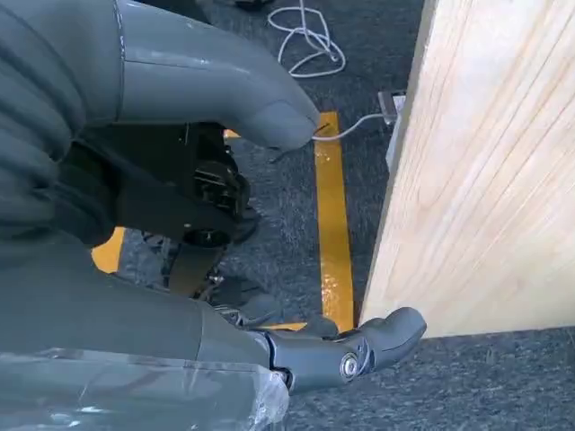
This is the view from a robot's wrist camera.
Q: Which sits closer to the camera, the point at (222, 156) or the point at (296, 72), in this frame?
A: point at (222, 156)
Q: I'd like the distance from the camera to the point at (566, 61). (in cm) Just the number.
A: 16.8
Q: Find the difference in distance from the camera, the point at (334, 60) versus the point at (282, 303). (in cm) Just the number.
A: 30.6
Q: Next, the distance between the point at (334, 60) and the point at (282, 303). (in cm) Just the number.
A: 67.2
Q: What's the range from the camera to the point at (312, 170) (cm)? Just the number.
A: 87.6
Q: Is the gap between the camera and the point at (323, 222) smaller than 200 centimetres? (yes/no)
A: Yes
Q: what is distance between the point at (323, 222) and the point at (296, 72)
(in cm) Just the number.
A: 44.5
